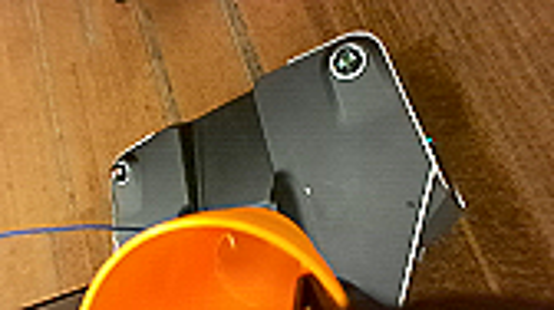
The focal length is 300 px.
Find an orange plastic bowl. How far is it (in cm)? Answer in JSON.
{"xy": [219, 258], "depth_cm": 16.2}
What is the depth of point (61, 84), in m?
1.233
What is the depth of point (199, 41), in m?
0.936
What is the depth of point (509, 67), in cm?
60.0
